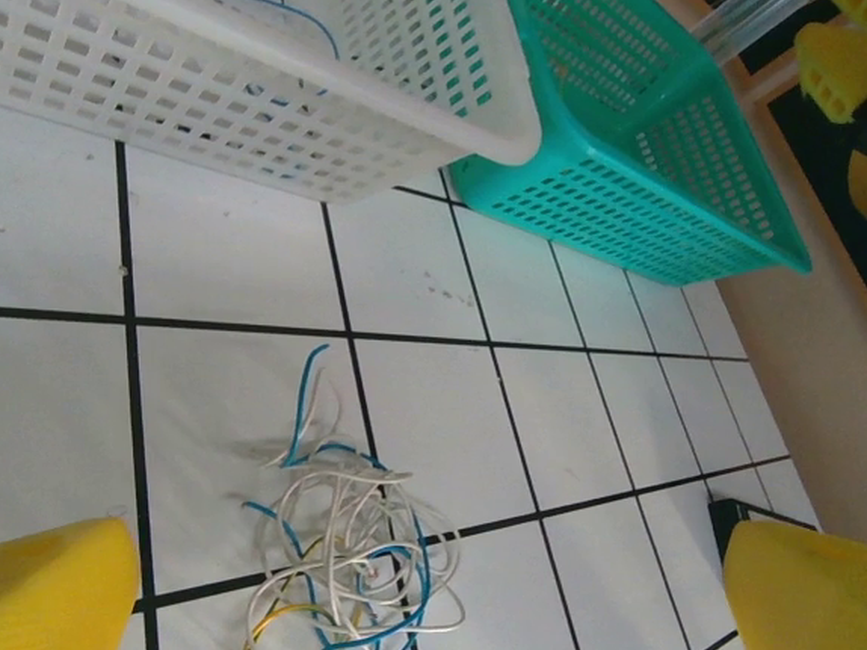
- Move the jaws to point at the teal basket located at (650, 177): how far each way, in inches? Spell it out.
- five inches to the right; zero inches up
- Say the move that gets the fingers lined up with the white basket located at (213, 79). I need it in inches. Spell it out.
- three inches to the left; two inches up
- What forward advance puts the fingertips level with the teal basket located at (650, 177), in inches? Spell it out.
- eleven inches
